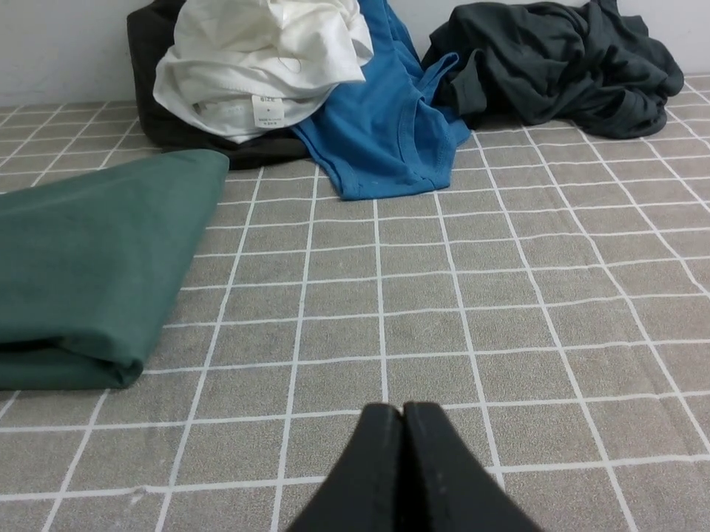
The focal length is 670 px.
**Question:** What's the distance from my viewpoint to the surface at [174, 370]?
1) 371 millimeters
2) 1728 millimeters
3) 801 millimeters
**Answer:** 1

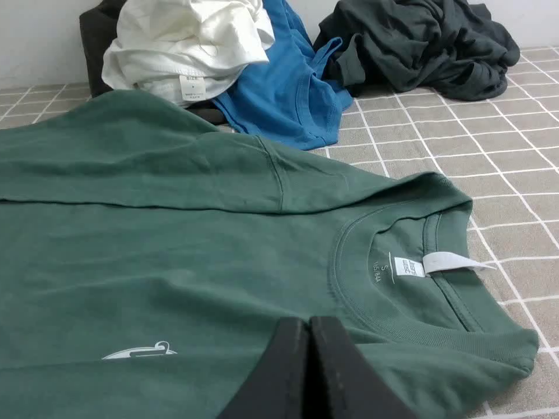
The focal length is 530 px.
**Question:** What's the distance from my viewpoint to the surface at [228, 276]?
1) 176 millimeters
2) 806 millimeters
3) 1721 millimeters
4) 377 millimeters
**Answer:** 4

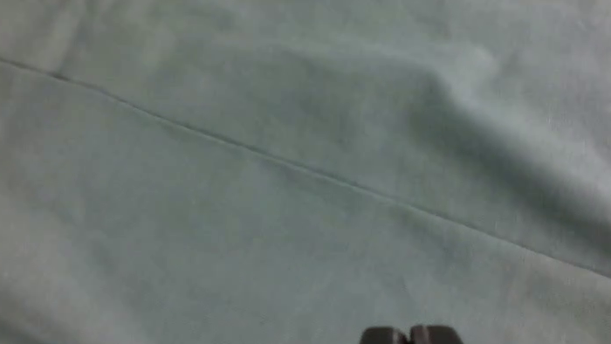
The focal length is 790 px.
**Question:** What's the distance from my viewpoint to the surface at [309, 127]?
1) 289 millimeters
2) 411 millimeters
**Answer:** 1

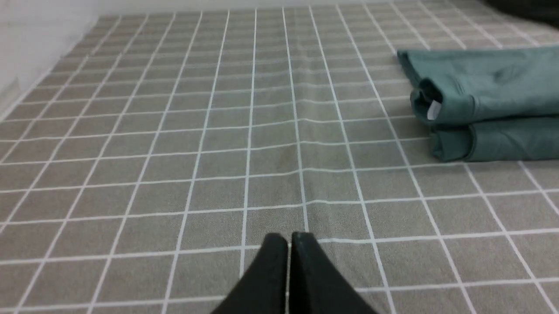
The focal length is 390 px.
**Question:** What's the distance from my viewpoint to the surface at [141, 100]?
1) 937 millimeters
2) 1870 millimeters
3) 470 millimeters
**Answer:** 3

